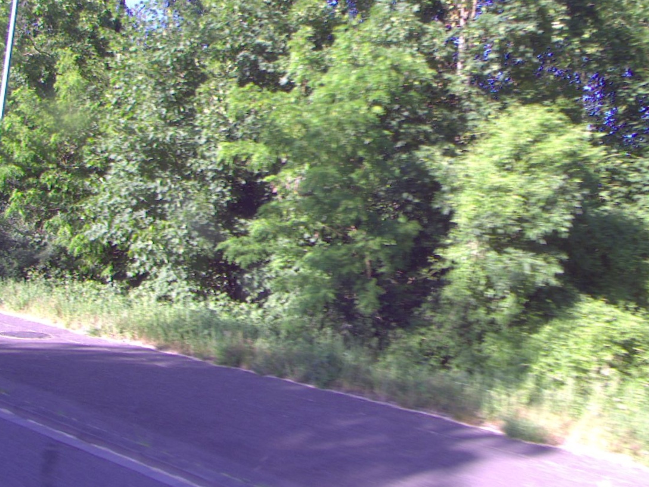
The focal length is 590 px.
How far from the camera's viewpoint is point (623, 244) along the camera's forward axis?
9.76 m

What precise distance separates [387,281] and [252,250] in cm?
234

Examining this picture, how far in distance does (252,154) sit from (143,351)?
12.1ft

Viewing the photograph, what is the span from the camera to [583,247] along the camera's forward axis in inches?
379

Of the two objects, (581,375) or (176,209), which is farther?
(176,209)

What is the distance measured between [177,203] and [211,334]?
3.53 meters

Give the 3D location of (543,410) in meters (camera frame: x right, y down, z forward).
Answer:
(2.46, 1.81, 6.50)

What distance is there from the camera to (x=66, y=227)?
48.5 feet

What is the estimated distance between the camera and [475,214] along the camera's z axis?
762 cm

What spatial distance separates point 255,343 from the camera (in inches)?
361

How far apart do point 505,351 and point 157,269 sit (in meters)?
8.53

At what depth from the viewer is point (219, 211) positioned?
38.6ft

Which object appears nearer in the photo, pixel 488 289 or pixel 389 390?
pixel 389 390

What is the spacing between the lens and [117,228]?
11.8m

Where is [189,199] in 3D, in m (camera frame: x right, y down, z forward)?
(-2.74, -0.85, 12.00)

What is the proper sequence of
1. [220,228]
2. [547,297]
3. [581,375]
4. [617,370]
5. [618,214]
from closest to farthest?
[581,375], [617,370], [547,297], [618,214], [220,228]

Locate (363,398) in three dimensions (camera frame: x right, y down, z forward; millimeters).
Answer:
(490, 1901, 7379)

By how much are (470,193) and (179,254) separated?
6120 millimetres

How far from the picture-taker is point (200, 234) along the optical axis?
1184 cm

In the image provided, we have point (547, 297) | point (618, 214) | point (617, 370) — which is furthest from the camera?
point (618, 214)

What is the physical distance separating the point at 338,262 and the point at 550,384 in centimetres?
337

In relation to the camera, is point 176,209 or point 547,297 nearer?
point 547,297

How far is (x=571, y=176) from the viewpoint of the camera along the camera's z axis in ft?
26.7
